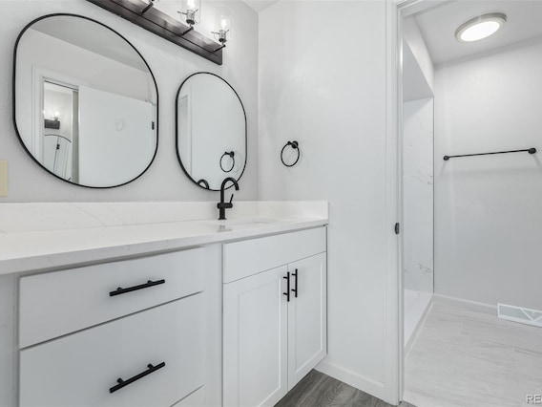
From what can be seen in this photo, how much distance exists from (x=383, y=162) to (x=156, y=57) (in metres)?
1.32

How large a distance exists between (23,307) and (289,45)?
1.90 m

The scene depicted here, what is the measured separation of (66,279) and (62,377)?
0.77 ft

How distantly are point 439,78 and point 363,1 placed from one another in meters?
1.76

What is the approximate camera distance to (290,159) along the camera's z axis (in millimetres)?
1770

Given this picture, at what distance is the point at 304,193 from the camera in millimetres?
1692

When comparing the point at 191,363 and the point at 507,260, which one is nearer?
the point at 191,363

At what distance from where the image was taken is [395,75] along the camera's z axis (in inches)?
53.6

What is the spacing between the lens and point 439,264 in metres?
2.68

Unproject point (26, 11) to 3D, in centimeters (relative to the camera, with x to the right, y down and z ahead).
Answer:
(-93, -73, 104)

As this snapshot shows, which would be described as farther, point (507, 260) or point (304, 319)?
point (507, 260)

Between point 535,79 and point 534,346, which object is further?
point 535,79

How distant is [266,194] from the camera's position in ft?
6.27

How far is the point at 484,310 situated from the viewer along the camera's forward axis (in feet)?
7.84

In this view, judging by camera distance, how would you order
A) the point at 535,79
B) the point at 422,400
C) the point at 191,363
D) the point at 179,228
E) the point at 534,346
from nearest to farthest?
the point at 191,363 < the point at 179,228 < the point at 422,400 < the point at 534,346 < the point at 535,79

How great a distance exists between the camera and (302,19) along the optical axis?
172 centimetres

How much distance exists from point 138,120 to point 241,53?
97 centimetres

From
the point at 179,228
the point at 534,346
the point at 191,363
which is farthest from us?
the point at 534,346

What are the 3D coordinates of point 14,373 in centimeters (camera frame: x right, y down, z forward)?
(-56, 37, 61)

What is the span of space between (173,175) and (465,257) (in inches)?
109

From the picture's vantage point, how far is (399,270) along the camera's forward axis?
137cm

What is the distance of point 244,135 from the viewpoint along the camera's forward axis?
1877 mm

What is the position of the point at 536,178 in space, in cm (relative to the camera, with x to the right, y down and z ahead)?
(233, -22, 219)
